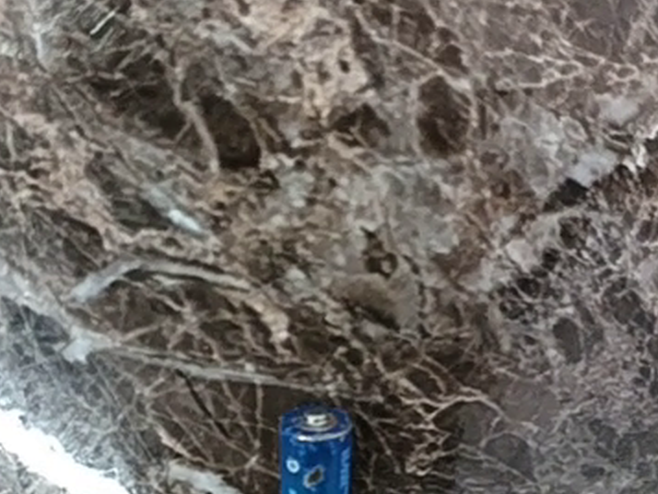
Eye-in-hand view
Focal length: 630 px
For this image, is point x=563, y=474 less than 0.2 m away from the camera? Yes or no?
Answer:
yes
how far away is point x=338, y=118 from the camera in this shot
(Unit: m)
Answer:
0.085 m
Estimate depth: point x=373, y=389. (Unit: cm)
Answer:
9.3 cm
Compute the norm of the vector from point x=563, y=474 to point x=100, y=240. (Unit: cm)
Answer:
8.4 cm
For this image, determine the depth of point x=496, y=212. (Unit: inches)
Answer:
3.5 in
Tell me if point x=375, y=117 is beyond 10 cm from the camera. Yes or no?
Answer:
no
